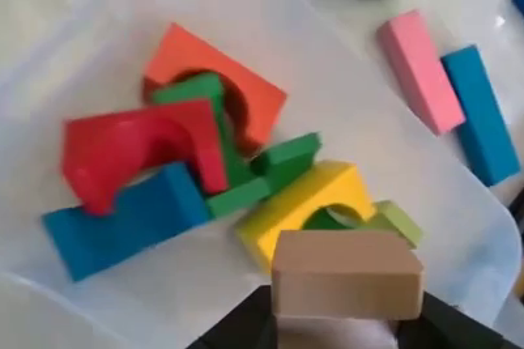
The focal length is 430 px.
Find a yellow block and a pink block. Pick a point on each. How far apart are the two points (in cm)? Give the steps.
Yellow block: at (329, 186), depth ≈ 20.0 cm
Pink block: at (404, 38), depth ≈ 25.8 cm
Offset across the image ≈ 10.8 cm
Depth offset = 25.8 - 20.0 = 5.8 cm
Total distance = √(offset across the image² + depth offset²) = √(10.8² + 5.8²) = 12.3 cm
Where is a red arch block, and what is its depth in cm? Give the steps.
Pixel: (123, 143)
Edges: (63, 172), (219, 143)
Span in pixels = √((219 - 63)² + (172 - 143)²) = 159 px
True span ≈ 6.2 cm
Distance from the camera = focal length · true span / span in pixels = 430 · 6.2 / 159 = 16.8 cm
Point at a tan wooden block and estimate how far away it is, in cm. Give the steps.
Pixel: (346, 272)
Edges: (272, 275), (422, 275)
Span in pixels = 422 - 272 = 150 px
True span ≈ 2.9 cm
Distance from the camera = focal length · true span / span in pixels = 430 · 2.9 / 150 = 8.3 cm
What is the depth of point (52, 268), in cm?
19.5
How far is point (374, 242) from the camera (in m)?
0.102
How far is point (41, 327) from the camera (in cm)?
19.3
